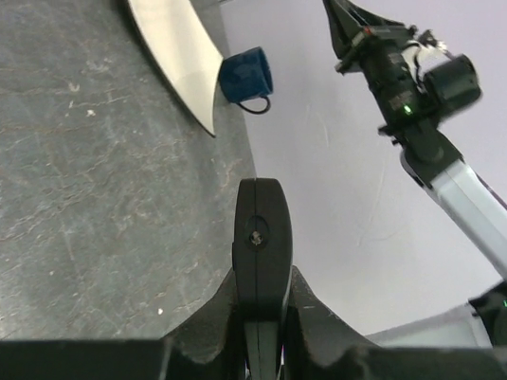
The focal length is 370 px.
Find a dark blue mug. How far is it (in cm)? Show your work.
Position in the image: (245, 80)
Endpoints: (223, 92), (271, 76)
Size in the image = √((271 - 223)² + (92 - 76)²) = 51 px
Physical size ≈ 10.2 cm
Distance = focal length × physical size / size in the image = 370 × 10.2 / 51 = 74.0 cm
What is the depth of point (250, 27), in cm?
82.5
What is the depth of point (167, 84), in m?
0.49
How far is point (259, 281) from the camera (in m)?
0.09
